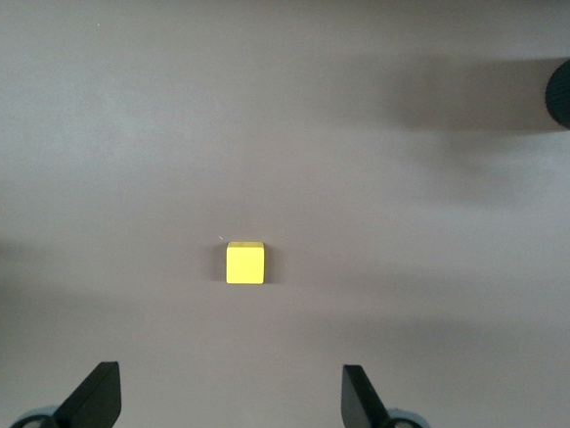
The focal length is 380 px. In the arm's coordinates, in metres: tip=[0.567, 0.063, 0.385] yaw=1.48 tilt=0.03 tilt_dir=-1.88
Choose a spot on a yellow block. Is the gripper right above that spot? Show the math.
Yellow block: pixel (244, 255)
Spot straight below the gripper: (257, 253)
Offset right in the picture ~ -0.016 m
Offset up in the picture ~ -0.001 m
Picture right, in the arm's axes = (cos(yaw), sin(yaw)) = (cos(1.48), sin(1.48)) = (0.091, 0.996)
Picture up, in the arm's axes = (-sin(yaw), cos(yaw)) = (-0.996, 0.091)
Move = offset right * picture right + offset up * picture up = -0.016 * (0.091, 0.996) + (-0.001) * (-0.996, 0.091) = (0.000, -0.016) m
Target = tip + move = (0.567, 0.063) + (0.000, -0.016) = (0.567, 0.047) m
Length of the move = sqrt(0.000**2 + (-0.016)**2) = 0.016 m
Lined up (within 0.02 m)? 0.016 < 0.02, so yes
